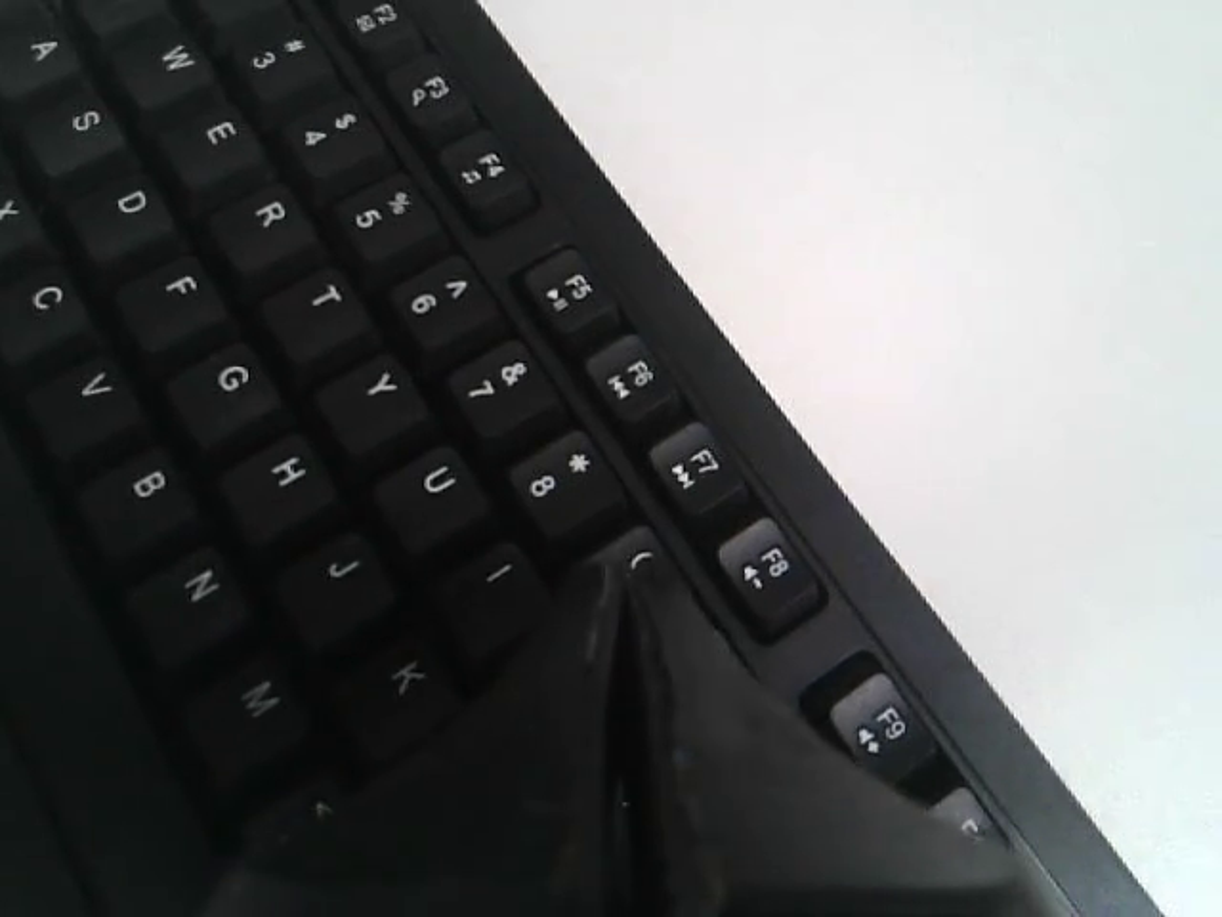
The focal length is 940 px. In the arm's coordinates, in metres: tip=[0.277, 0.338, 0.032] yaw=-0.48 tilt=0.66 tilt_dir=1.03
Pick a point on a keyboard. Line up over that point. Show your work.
Keyboard: pixel (337, 383)
Spot straight below the gripper: (607, 690)
Gap right in the image ≈ -0.046 m
Gap up in the image ≈ 0.048 m
Image right, in the arm's axes = (cos(yaw), sin(yaw)) = (cos(-0.48), sin(-0.48)) = (0.887, -0.462)
Image up, in the arm's axes = (-sin(yaw), cos(yaw)) = (0.462, 0.887)
Move = gap right × image right + gap up × image up = -0.046 × (0.887, -0.462) + 0.048 × (0.462, 0.887) = (-0.019, 0.064) m
Target = tip + move = (0.277, 0.338) + (-0.019, 0.064) = (0.258, 0.402) m
Distance to move = √((-0.019)² + 0.064²) = 0.067 m
Already lined up (within 0.02 m)? 0.067 ≥ 0.02, so no
